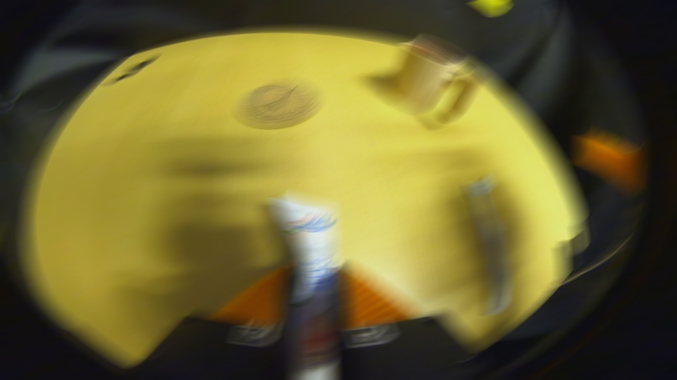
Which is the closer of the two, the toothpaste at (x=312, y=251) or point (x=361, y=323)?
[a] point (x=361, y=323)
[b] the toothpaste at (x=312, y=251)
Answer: [a]
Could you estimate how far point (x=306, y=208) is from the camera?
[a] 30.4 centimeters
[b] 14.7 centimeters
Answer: [b]
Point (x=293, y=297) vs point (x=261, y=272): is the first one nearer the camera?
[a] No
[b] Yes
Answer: [b]
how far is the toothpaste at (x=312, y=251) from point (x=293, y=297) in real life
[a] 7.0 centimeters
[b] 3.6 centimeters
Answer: [b]
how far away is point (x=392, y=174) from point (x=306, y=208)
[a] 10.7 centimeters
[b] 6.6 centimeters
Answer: [a]
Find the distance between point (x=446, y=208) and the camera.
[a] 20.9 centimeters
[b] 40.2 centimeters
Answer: [a]
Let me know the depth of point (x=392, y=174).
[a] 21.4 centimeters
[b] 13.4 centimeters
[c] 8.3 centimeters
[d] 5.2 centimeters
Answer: [a]
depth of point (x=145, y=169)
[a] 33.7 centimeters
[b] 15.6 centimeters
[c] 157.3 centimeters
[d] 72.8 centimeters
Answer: [b]
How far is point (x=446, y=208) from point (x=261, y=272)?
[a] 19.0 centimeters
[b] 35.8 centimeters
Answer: [a]
